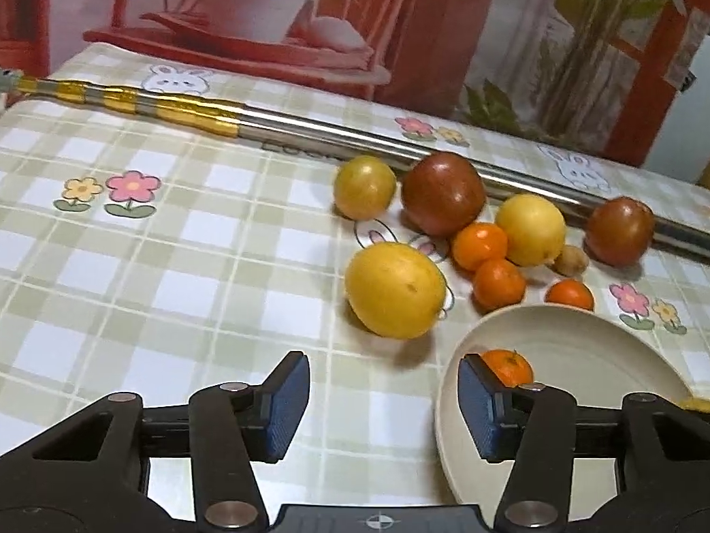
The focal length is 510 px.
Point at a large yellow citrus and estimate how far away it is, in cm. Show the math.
Position in the image: (395, 290)
Endpoints: (350, 259), (436, 321)
Size in pixels = √((436 − 350)² + (321 − 259)²) = 106 px
True size ≈ 5.7 cm
Distance = focal length × true size ÷ size in pixels = 510 × 5.7 ÷ 106 = 27.4 cm
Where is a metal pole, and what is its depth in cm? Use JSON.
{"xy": [281, 120], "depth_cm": 39.8}
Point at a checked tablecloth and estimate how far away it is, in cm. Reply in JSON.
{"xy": [49, 275], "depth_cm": 25.2}
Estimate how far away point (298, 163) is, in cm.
39.9
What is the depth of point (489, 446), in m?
0.099
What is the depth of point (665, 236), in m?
0.445
